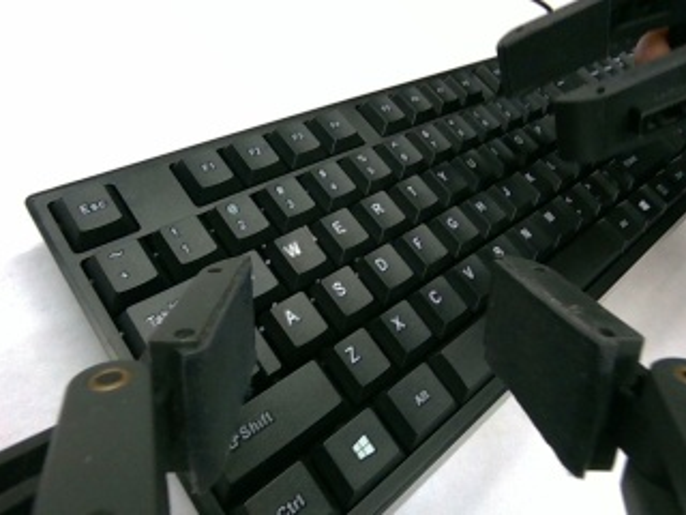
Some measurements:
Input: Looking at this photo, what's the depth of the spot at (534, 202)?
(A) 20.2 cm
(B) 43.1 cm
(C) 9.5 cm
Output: (A)
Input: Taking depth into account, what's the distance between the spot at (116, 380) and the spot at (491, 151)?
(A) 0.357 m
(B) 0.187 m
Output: (B)
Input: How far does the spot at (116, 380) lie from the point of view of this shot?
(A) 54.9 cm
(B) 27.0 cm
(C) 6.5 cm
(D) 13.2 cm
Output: (C)
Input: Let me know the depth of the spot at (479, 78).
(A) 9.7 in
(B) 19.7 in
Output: (A)
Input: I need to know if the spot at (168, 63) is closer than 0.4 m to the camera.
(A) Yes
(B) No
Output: (A)
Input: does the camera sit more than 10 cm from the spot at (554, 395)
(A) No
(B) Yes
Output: (A)
